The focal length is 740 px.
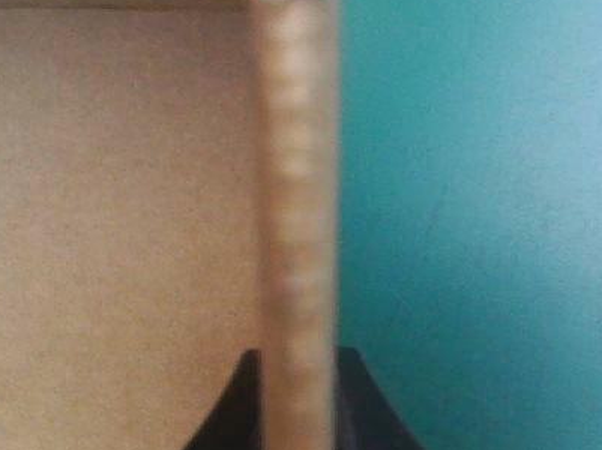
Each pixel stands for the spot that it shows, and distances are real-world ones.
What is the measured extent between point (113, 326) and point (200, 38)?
2.91 inches

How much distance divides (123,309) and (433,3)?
9.51 inches

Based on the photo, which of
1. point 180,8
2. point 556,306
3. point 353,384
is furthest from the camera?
point 556,306

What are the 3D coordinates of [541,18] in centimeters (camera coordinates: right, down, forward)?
(10.9, -9.4, 33.8)

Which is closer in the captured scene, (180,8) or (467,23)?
(180,8)

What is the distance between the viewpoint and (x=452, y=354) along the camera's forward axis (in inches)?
13.01

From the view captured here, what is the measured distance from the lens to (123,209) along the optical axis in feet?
0.595

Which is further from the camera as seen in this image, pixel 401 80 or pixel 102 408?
pixel 401 80

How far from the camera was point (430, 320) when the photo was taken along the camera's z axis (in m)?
0.336

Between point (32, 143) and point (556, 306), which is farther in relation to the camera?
point (556, 306)

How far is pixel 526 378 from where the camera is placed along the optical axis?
31.8 centimetres

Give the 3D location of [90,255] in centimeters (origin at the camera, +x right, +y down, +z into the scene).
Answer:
(-5.2, 0.8, 18.3)

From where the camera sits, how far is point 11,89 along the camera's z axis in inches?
7.08

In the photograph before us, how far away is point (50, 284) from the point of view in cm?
18.5

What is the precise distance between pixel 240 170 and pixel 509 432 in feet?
0.655

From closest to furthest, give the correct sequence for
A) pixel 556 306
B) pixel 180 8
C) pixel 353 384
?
pixel 353 384 < pixel 180 8 < pixel 556 306

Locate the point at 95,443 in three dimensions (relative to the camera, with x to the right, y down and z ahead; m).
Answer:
(-0.052, 0.055, 0.188)

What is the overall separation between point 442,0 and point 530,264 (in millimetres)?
133

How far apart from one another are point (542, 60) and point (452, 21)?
4.7 cm

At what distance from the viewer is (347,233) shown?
35.6cm

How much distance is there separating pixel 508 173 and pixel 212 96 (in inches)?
7.63

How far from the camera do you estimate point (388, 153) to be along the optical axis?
0.355m

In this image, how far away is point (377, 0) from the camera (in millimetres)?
369
